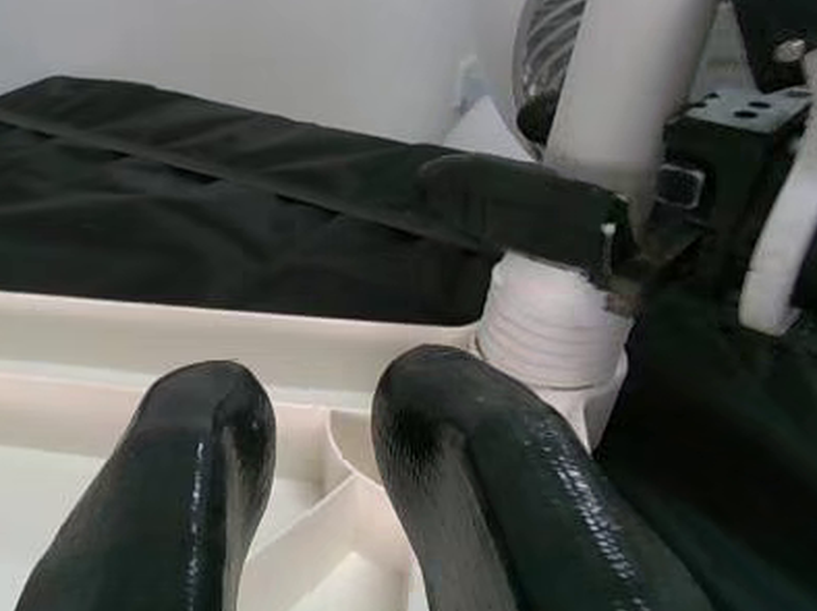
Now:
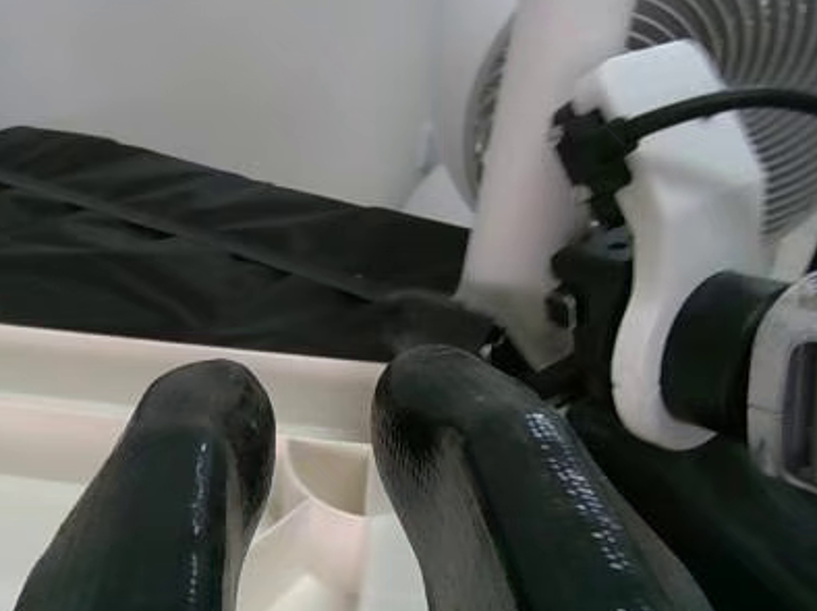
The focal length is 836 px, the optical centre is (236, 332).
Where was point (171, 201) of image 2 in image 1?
[214, 145]
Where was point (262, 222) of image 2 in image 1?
[309, 163]
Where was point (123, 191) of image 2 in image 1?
[165, 136]
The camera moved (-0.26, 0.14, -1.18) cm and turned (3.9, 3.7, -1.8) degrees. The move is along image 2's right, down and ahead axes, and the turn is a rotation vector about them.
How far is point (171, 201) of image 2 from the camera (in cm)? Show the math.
Same point in image 1: (214, 145)
Lens distortion: small
With the camera's turn undone = (214, 145) rotated by (-3.9, -3.7, 1.8) degrees = (165, 202)
Parallax in x = 165 - 171 = -6 px, too small to triangulate
Estimated depth: about 56.1 cm
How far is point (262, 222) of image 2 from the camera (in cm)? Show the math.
Same point in image 1: (309, 163)
Lens distortion: small
With the camera's turn undone = (309, 163) rotated by (-3.9, -3.7, 1.8) degrees = (259, 224)
Parallax in x = 259 - 262 = -3 px, too small to triangulate
Estimated depth: about 53.4 cm
